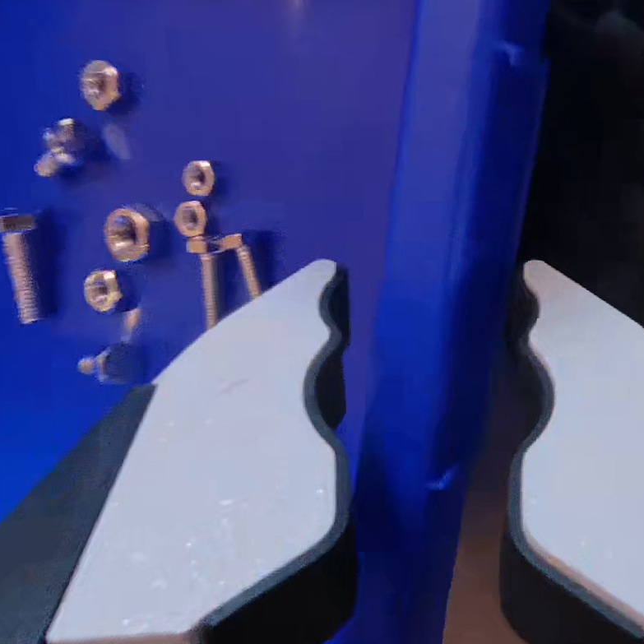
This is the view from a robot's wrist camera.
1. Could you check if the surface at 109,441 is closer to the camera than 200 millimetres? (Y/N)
Y
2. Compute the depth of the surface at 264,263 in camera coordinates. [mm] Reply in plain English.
Seen from the camera, the surface at 264,263 lies at a depth of 196 millimetres.
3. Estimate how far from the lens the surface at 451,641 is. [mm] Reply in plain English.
Measured from the camera, the surface at 451,641 is 202 millimetres away.
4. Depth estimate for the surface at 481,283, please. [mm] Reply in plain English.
The surface at 481,283 sits 113 millimetres from the camera.
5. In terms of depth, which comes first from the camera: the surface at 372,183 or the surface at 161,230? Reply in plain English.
Between the surface at 372,183 and the surface at 161,230, the one more in the foreground is the surface at 372,183.
